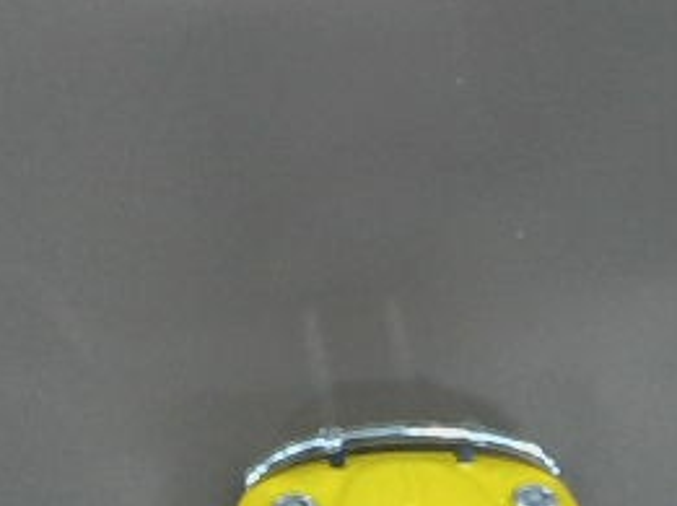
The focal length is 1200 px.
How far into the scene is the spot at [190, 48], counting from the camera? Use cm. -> 17.2
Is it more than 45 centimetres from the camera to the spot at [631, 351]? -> No
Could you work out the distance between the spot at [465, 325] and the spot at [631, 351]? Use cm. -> 2.5
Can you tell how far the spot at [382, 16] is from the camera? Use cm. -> 17.5
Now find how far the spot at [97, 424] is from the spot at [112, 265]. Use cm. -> 2.2
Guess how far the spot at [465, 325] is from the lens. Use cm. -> 17.8
